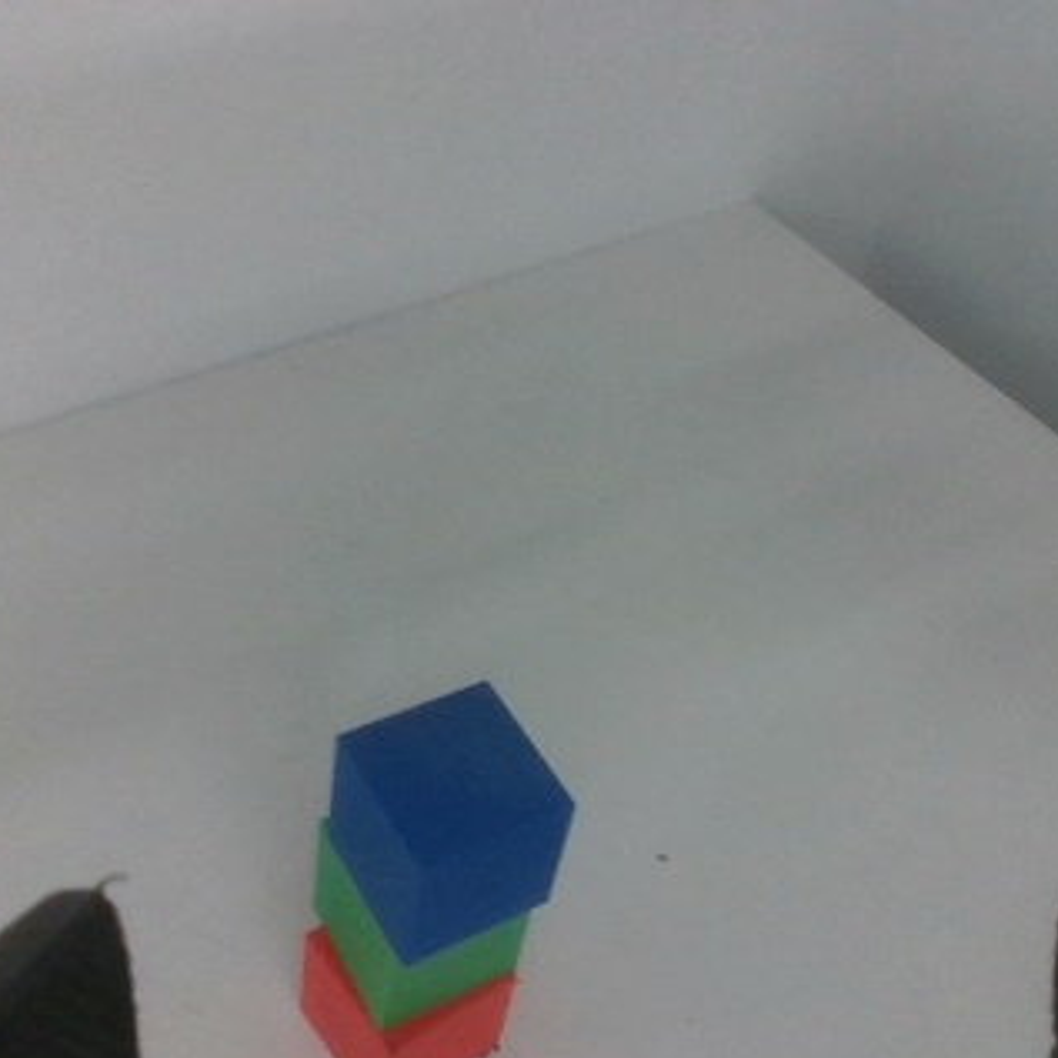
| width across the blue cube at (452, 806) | 6.3 centimetres. |
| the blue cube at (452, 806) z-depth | 40.9 centimetres. |
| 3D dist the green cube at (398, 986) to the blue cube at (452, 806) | 6.5 centimetres. |
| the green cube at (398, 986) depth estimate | 43.8 centimetres. |
